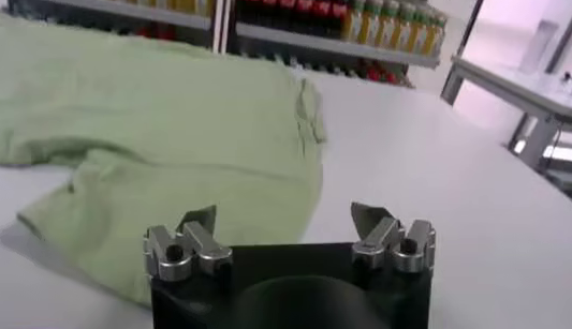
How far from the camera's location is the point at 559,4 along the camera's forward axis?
2026 mm

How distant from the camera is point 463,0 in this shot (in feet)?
4.674

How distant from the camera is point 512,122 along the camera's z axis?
2436 millimetres

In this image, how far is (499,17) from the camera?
204.5cm

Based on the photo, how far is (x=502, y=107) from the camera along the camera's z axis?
2374 millimetres

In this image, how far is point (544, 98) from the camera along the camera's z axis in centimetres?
94.2

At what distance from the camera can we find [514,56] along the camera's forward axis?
2184 millimetres

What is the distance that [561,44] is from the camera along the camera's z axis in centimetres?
212.9
